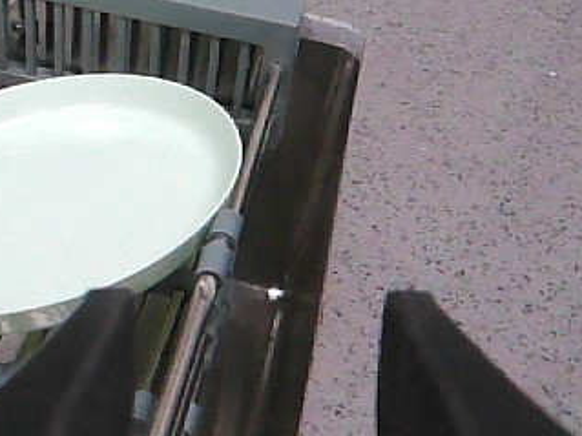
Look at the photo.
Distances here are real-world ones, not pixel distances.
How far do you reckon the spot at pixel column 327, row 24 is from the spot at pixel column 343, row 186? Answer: 137 mm
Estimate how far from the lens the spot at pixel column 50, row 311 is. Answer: 335 mm
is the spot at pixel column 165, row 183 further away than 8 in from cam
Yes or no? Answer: yes
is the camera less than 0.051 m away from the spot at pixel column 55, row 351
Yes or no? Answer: no
